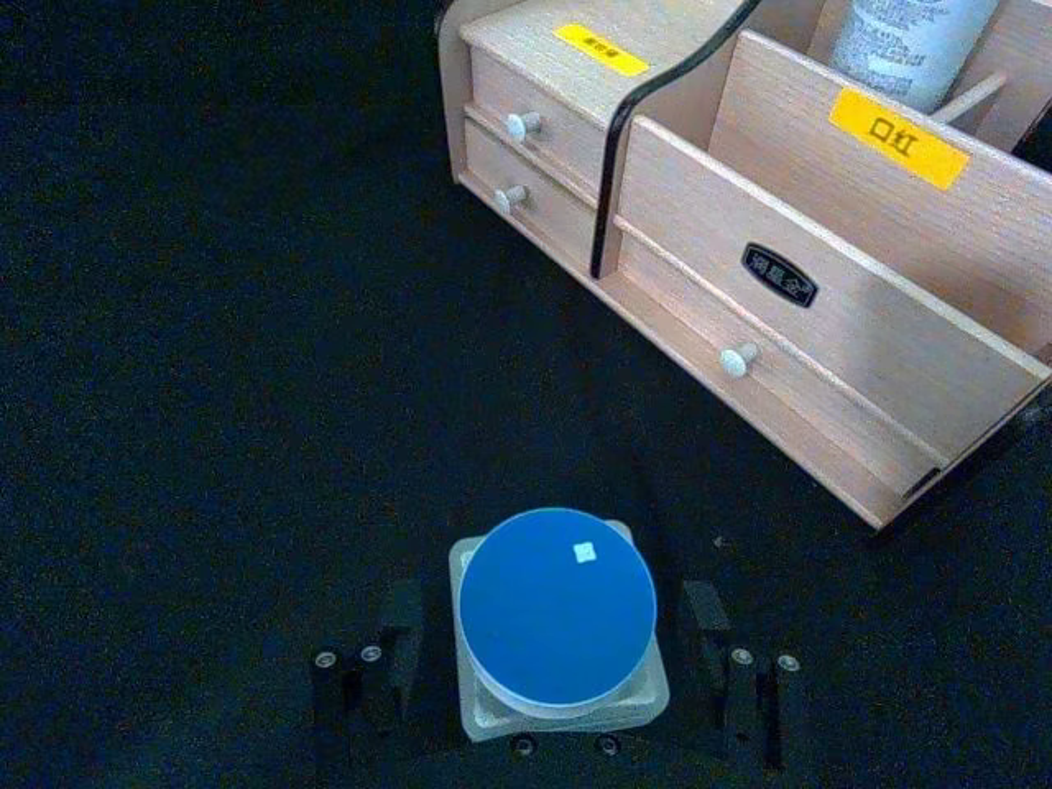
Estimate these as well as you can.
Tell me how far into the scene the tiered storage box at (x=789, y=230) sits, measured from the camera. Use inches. 8.4
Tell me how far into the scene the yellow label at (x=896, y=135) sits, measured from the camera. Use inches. 8.8
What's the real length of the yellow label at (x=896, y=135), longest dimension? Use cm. 5.1
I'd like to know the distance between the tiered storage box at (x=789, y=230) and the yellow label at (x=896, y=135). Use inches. 2.3
